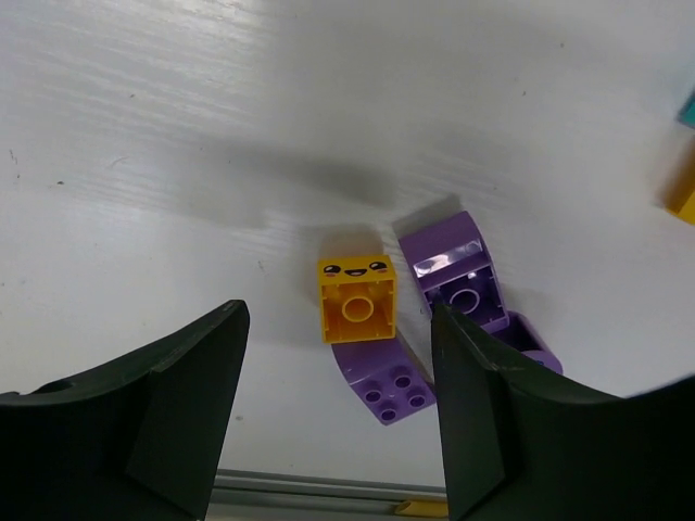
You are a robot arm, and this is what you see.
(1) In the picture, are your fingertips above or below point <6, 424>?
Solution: In the picture, the fingertips are above point <6, 424>.
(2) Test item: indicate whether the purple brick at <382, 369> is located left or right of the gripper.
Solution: I'd say right.
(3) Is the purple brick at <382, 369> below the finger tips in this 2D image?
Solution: Yes.
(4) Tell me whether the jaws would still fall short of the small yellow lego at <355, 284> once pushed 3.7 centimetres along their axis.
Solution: no
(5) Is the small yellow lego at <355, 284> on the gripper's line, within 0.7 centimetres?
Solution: no
